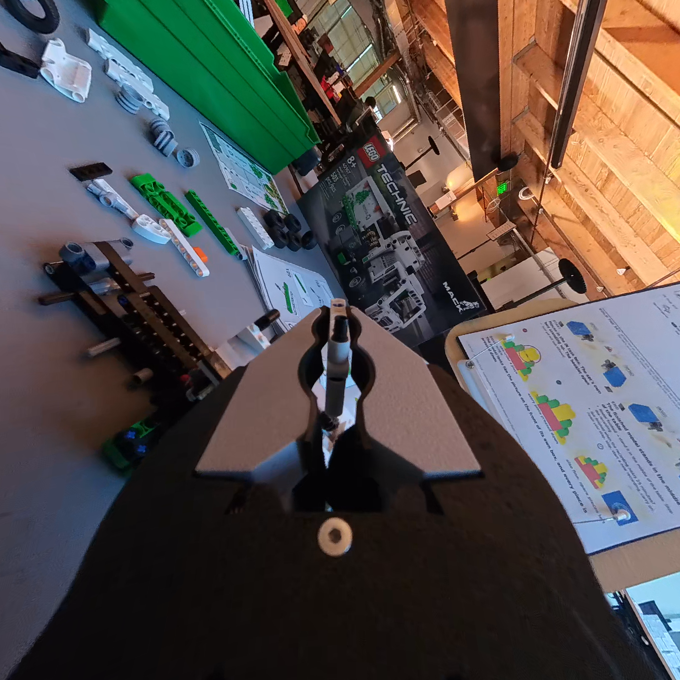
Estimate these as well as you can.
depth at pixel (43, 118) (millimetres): 198
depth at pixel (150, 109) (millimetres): 308
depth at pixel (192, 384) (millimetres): 157
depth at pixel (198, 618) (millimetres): 41
